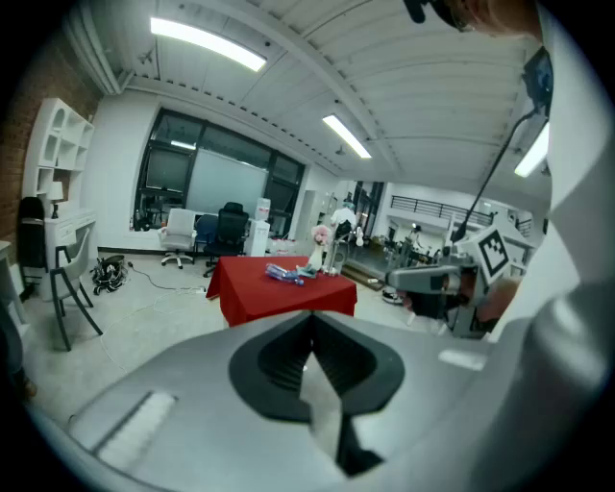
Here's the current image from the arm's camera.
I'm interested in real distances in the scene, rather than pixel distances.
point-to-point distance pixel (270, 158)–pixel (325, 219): 7 ft
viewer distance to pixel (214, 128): 7 ft
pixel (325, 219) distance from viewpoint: 13 ft
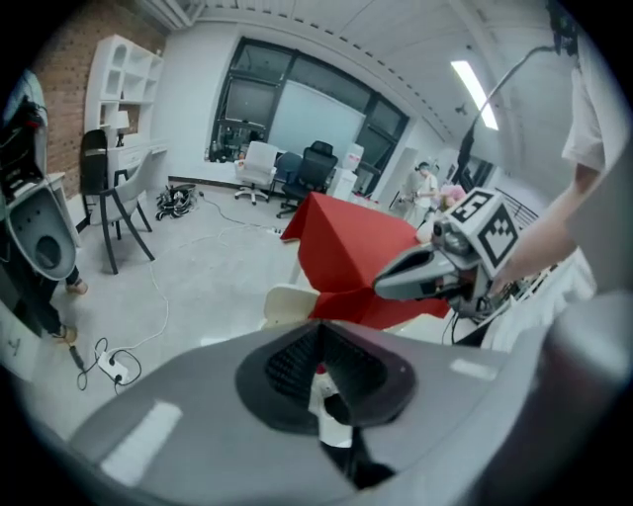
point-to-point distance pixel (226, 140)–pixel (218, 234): 7 ft
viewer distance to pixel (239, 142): 7 ft
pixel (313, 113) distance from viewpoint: 7 ft
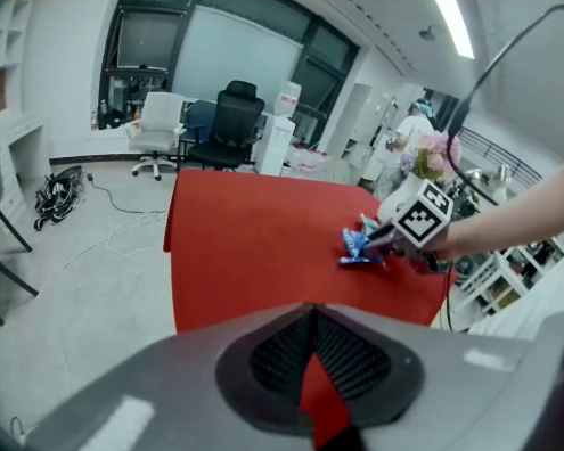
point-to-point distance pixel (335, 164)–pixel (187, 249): 10 ft
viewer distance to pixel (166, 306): 3 ft
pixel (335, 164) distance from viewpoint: 9 ft
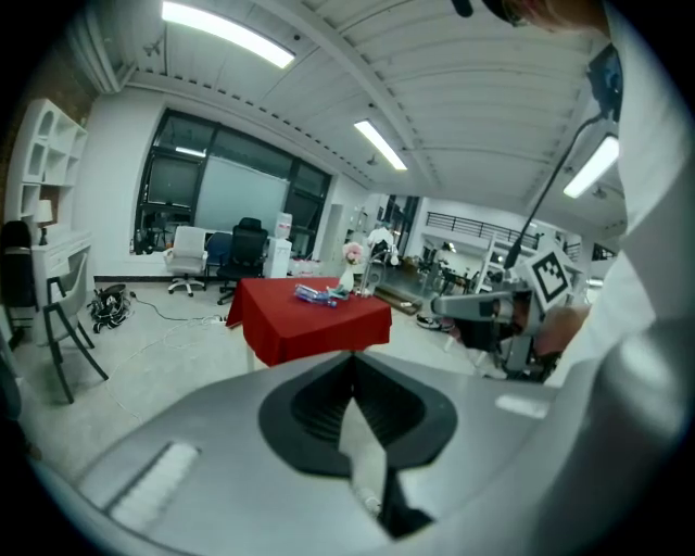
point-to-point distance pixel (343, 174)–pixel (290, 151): 5 ft
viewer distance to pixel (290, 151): 9 ft
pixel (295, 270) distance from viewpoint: 11 ft
